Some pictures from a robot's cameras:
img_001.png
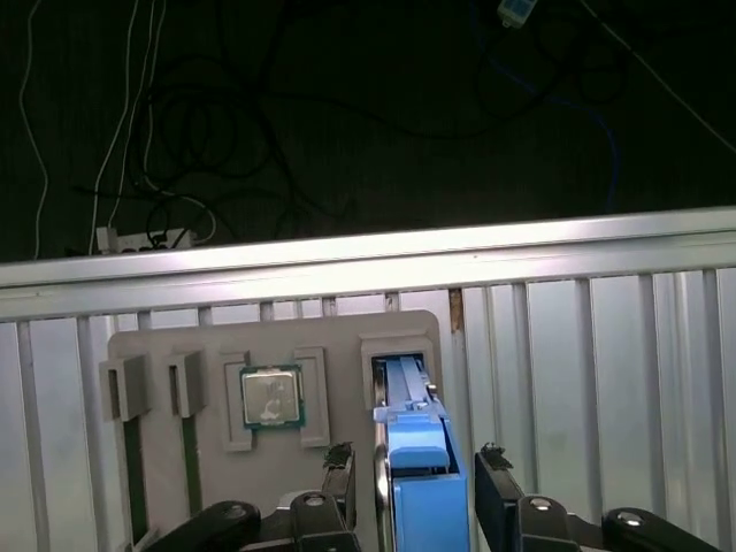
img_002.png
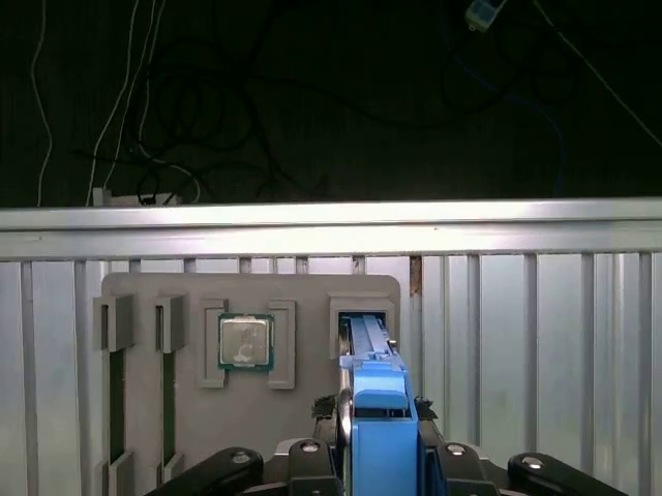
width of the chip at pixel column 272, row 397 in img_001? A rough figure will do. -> 36 mm
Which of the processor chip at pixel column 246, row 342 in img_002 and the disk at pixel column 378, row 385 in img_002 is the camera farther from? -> the processor chip
